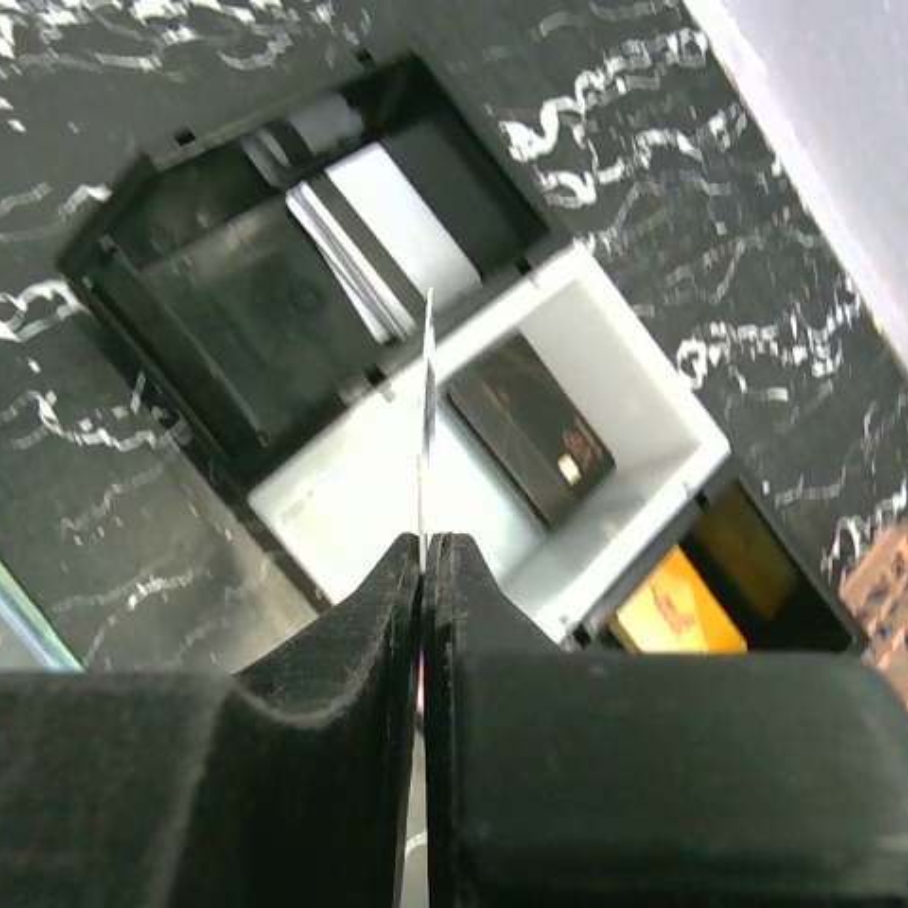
With respect to the fingers, the white tray at column 638, row 528 is located on the right.
The white tray at column 638, row 528 lies ahead of the gripper tips, along the gripper axis, by 9.7 cm.
